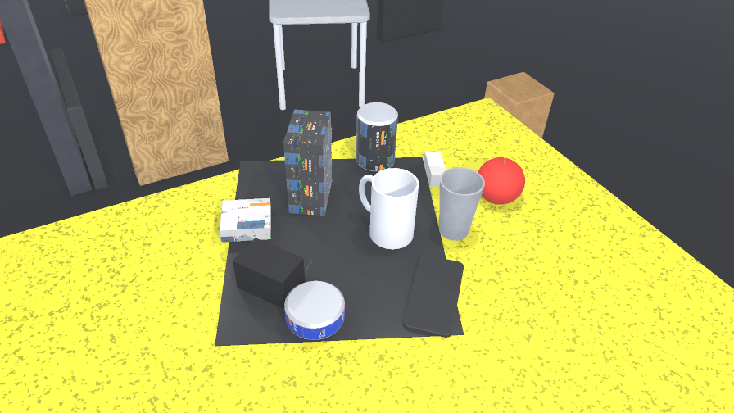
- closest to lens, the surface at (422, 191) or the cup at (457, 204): the cup at (457, 204)
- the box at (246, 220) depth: 96.9cm
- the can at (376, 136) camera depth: 106.0cm
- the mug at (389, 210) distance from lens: 91.2cm
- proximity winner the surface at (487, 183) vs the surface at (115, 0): the surface at (487, 183)
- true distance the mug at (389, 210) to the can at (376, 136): 19.8cm
